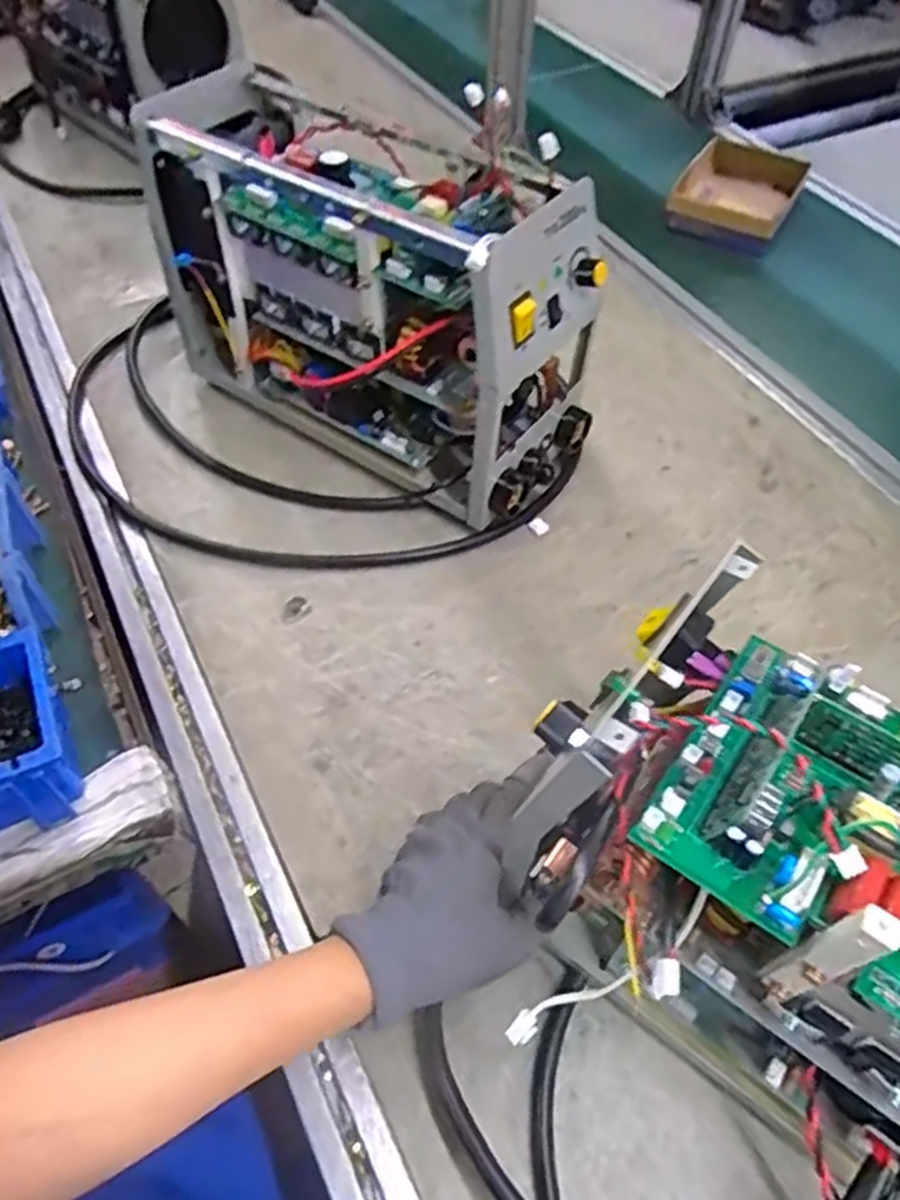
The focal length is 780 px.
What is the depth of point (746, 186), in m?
0.973
